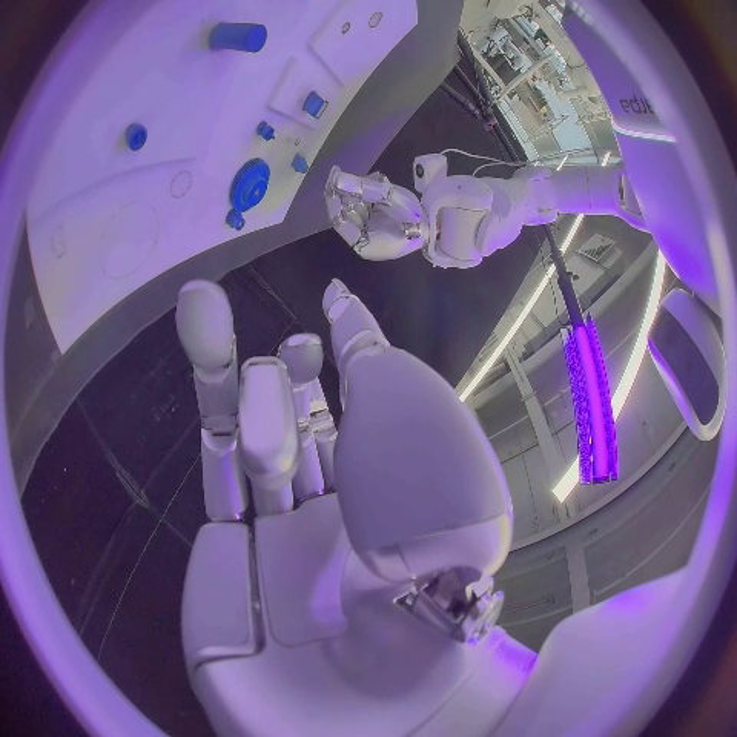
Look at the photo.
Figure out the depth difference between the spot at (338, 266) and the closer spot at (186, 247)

85.0 cm.

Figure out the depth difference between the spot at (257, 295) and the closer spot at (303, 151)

68.9 cm.

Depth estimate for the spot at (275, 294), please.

103.0 cm.

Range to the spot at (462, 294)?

113.4 cm.

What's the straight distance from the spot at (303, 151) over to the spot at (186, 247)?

21.5 cm.

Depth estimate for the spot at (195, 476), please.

53.2 cm.

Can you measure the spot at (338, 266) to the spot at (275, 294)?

35.7 cm.

